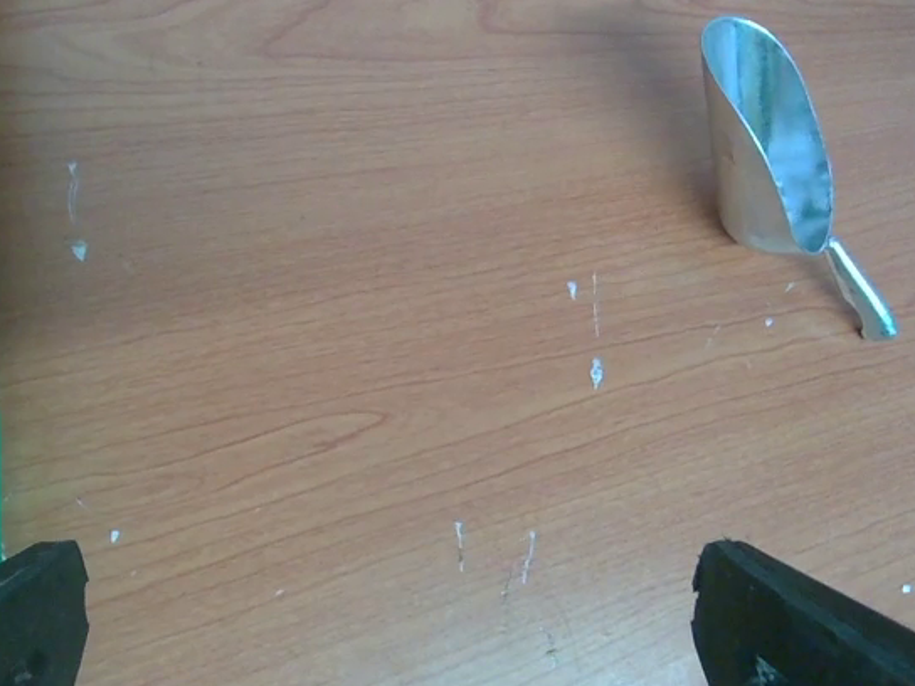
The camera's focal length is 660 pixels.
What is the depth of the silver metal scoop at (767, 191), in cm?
29.6
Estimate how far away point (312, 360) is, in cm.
26.0
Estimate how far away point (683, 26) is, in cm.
34.2
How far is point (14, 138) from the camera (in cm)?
24.9
